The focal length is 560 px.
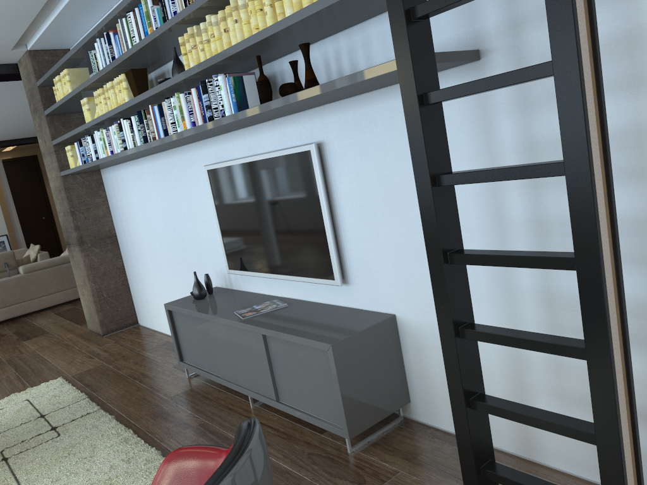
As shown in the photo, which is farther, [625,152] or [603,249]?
[625,152]

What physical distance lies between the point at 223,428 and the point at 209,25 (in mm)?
2317

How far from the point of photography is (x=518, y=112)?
7.00 feet

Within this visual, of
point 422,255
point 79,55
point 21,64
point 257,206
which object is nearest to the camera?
point 422,255

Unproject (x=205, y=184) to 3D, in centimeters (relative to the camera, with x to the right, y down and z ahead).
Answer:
(-89, -44, 422)

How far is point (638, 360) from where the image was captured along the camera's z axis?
2013mm

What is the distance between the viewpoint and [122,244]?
600cm

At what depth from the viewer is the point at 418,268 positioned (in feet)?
8.97

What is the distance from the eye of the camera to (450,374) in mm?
1999

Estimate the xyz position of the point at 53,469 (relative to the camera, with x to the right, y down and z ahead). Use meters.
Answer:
(-1.54, 1.30, 3.20)

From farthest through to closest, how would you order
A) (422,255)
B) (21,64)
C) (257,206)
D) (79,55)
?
(21,64) → (79,55) → (257,206) → (422,255)

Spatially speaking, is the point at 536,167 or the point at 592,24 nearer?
the point at 592,24

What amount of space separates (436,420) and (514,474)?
37.3 inches

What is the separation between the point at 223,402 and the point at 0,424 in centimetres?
171

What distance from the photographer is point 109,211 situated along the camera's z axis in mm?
6017

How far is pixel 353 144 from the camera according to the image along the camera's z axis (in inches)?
113

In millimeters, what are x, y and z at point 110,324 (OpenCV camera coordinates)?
(-2297, 888, 6037)

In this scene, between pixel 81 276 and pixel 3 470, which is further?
pixel 81 276

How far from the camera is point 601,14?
5.98ft

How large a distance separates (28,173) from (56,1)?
40.0 feet

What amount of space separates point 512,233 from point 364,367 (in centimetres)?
102

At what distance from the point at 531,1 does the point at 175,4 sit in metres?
2.04

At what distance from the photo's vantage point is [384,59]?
8.45 feet
